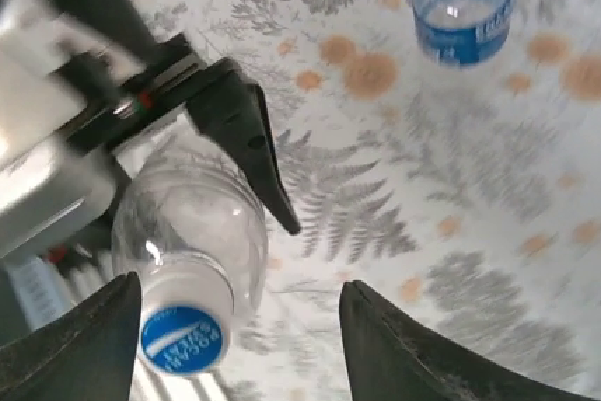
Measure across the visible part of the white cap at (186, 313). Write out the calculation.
Actual size ≈ 3.4 cm
Edge pixels: (183, 374), (190, 262)
Size in pixels = √((190 - 183)² + (374 - 262)²) = 112 px
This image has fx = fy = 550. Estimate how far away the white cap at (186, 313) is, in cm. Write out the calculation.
Depth = focal length × actual size / size in pixels = 550 × 3.4 / 112 = 16.7 cm
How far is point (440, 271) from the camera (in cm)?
42.1
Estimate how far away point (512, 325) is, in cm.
39.4
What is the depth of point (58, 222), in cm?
14.9
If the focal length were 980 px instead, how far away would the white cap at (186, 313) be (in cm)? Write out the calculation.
Depth = focal length × actual size / size in pixels = 980 × 3.4 / 112 = 29.8 cm
